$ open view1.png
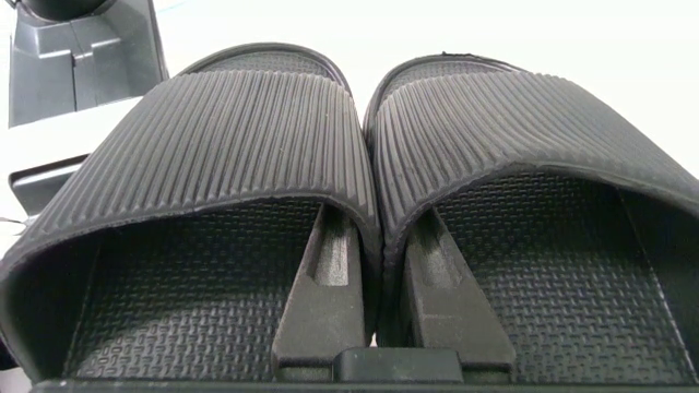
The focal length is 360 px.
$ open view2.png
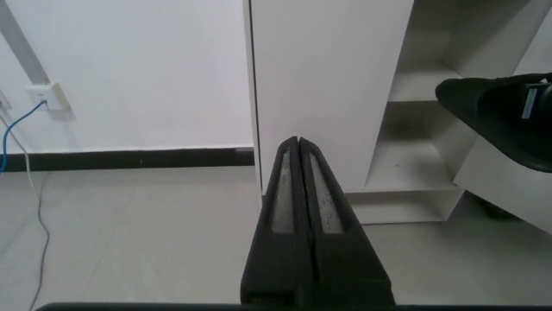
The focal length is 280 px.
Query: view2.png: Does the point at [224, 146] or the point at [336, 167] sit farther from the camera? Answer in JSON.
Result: {"estimate": "point at [224, 146]"}
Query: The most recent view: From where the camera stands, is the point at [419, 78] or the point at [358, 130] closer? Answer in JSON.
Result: {"estimate": "point at [358, 130]"}
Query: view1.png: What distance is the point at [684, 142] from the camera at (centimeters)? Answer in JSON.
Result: {"estimate_cm": 33.6}
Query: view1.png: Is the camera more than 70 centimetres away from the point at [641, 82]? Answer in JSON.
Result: {"estimate": false}
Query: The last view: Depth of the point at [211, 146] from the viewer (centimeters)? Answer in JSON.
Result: {"estimate_cm": 75.6}
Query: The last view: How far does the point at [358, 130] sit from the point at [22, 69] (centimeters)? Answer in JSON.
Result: {"estimate_cm": 72.5}
